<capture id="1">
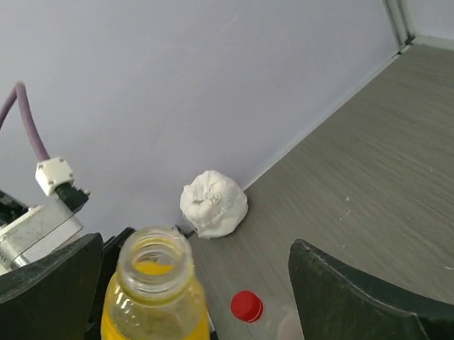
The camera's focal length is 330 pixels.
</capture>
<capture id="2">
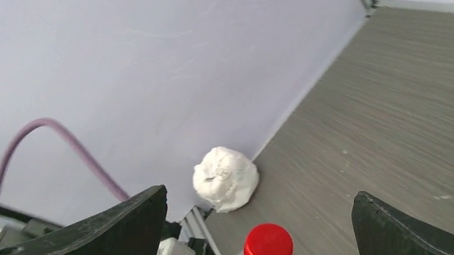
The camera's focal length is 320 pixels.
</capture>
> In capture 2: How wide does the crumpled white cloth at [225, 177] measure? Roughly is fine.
0.15 m.
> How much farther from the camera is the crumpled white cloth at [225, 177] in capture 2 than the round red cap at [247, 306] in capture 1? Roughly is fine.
0.36 m.
